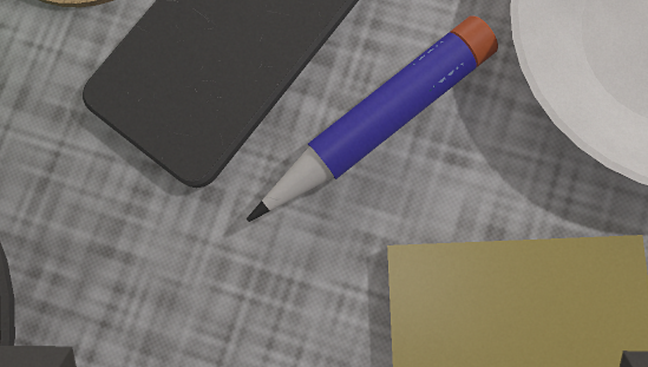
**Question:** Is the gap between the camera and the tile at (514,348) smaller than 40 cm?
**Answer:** Yes

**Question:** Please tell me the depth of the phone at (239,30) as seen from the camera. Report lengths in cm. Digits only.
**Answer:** 27.5

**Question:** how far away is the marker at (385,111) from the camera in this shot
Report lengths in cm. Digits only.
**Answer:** 25.0

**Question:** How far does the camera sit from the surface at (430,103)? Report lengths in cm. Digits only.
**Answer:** 25.7

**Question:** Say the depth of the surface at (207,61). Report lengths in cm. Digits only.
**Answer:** 27.4

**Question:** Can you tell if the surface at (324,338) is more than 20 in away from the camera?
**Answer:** No

